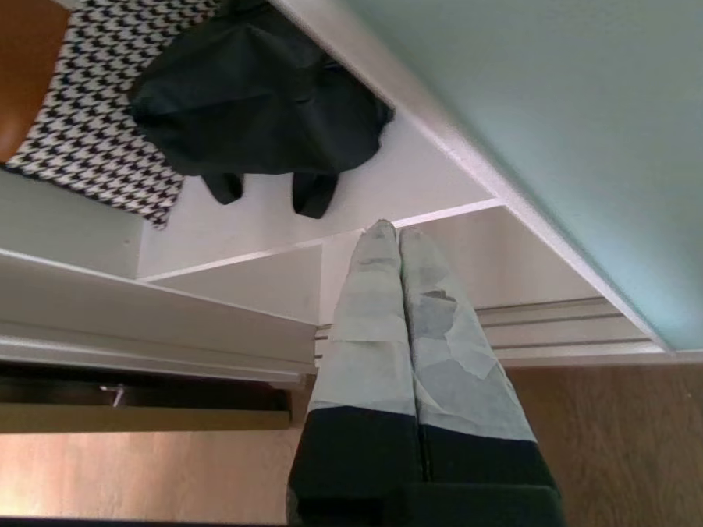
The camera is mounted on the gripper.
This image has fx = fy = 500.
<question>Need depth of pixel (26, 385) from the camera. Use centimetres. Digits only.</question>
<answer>79.3</answer>
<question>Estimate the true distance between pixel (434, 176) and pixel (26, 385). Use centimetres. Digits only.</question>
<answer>72.5</answer>
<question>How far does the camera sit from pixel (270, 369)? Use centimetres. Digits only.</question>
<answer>101.4</answer>
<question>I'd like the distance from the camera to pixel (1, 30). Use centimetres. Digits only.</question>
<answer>54.3</answer>
